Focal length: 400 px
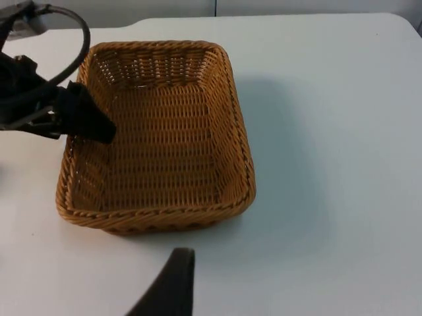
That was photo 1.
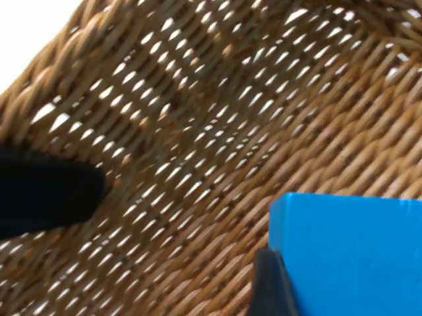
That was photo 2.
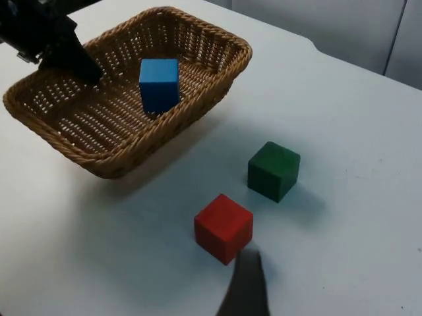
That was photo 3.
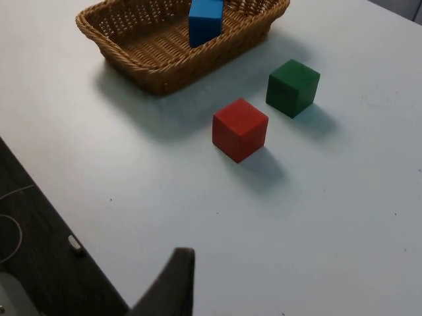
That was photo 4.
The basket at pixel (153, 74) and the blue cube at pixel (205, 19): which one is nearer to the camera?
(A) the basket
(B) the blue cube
(A)
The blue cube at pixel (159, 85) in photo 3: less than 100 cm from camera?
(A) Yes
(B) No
(A)
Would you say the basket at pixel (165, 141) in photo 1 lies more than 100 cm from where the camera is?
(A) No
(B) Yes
(A)
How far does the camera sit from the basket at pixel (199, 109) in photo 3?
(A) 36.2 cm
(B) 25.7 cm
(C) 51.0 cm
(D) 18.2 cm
(C)
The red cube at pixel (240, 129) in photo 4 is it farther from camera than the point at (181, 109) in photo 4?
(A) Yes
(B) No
(B)
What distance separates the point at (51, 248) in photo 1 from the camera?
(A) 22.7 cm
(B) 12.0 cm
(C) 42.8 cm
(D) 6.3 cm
(C)
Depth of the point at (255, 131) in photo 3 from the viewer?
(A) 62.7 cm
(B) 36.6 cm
(A)
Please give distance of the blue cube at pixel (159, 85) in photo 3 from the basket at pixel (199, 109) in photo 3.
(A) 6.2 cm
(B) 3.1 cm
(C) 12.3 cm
(A)
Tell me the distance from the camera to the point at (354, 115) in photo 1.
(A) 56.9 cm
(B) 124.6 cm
(A)
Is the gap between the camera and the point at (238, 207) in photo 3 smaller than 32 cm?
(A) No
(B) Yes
(A)
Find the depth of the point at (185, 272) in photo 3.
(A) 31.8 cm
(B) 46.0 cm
(B)
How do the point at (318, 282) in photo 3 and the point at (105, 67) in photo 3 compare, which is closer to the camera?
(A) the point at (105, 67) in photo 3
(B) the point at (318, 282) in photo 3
(B)
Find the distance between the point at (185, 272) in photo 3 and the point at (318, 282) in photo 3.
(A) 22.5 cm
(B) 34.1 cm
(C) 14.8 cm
(C)
